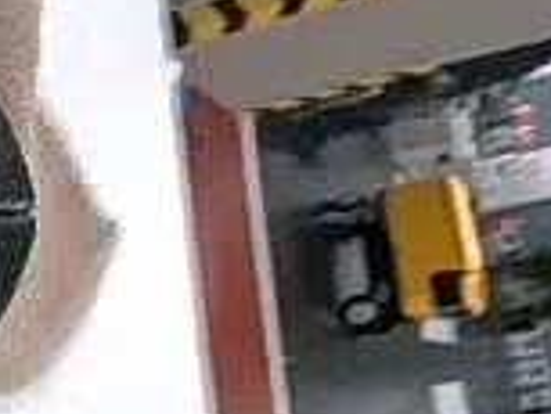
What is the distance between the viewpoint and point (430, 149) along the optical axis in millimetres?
7109

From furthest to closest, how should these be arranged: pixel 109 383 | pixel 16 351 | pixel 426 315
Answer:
pixel 426 315 → pixel 109 383 → pixel 16 351

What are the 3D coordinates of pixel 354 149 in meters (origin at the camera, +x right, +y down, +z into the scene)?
(0.555, -0.400, 5.448)

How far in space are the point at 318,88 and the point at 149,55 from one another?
2394mm

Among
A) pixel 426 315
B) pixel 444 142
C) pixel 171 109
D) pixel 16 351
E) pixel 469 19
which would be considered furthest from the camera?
pixel 444 142

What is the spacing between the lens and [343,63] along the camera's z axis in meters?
2.786

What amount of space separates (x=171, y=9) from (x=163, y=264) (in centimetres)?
200.8

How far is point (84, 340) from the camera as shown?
45.2 centimetres

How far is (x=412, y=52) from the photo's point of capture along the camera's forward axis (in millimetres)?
2764

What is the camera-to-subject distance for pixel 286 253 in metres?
3.556

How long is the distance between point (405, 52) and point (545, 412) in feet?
43.690

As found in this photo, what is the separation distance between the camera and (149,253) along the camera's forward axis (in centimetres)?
54.8

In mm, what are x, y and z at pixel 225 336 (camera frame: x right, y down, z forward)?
(-173, 450, 2716)

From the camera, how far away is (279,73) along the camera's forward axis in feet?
9.225

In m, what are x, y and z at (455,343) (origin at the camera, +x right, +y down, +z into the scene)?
(1.926, 1.462, 8.294)

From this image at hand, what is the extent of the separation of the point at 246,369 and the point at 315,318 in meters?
0.961

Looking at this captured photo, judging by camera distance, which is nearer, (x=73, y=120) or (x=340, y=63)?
(x=73, y=120)

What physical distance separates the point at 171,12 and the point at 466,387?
682.5 centimetres

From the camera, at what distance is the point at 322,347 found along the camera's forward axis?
378.9 centimetres

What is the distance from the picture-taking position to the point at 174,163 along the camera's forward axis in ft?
2.027

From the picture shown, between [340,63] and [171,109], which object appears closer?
[171,109]

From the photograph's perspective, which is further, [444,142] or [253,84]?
[444,142]

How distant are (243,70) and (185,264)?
222.4 cm
